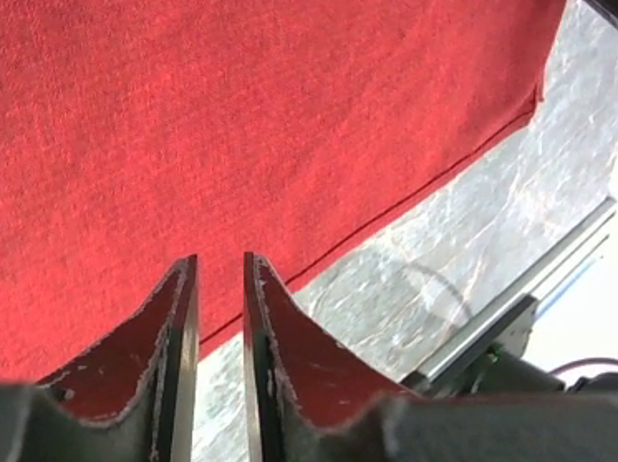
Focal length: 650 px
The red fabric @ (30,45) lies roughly 86 millimetres from the fingertips.
